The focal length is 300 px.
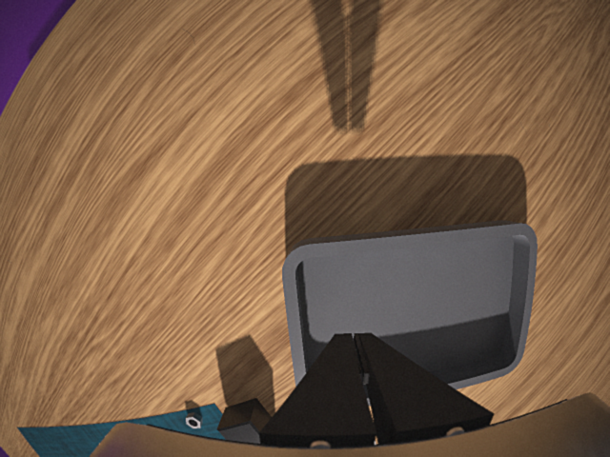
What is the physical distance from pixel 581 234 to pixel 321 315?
235 millimetres

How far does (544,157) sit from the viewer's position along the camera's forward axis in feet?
0.569

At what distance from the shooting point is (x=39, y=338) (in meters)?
0.206

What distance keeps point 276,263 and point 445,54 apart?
186mm

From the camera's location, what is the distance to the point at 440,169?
17.8 centimetres

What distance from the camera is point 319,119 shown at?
0.580 feet

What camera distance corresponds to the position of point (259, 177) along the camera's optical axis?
18.2 centimetres

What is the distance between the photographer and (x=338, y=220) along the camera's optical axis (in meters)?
0.184

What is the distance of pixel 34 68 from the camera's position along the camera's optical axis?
174 millimetres

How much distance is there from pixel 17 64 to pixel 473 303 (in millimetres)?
1966

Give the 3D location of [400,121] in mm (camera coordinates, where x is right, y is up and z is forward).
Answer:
(61, 68, 175)

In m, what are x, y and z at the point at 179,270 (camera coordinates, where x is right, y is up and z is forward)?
(-0.086, -0.029, 0.191)

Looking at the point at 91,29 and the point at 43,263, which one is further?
the point at 43,263

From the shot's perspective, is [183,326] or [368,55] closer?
[368,55]

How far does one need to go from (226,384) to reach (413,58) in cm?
27.1

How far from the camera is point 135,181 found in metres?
0.184

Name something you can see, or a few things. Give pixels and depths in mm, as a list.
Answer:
- nut [193,423]: 203 mm
- block [243,421]: 175 mm
- tray [417,296]: 185 mm
